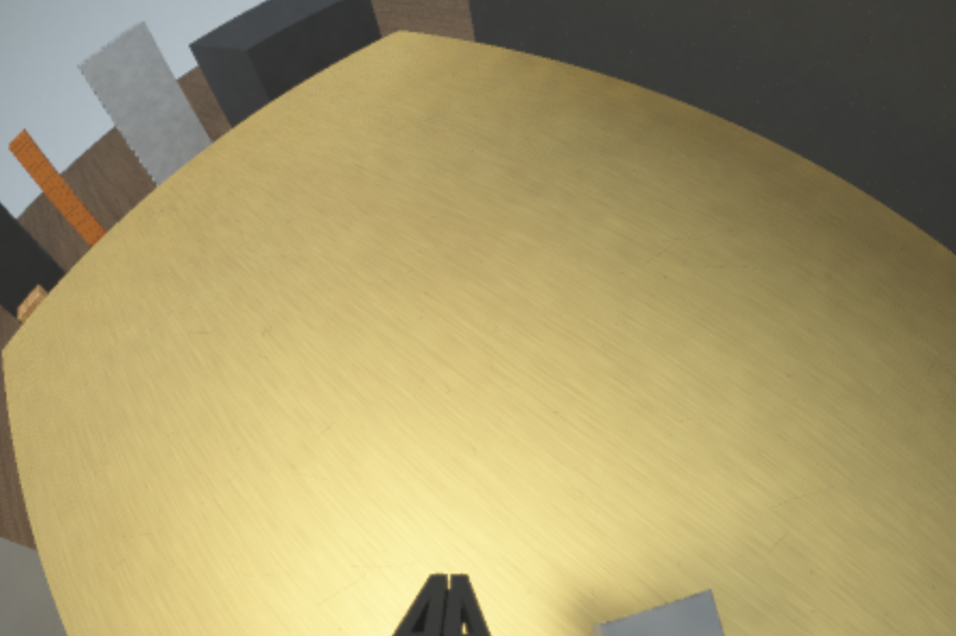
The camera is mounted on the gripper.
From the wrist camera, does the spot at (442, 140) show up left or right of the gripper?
Left.

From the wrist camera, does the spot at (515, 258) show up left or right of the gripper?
Right.

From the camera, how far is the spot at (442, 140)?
361 millimetres.

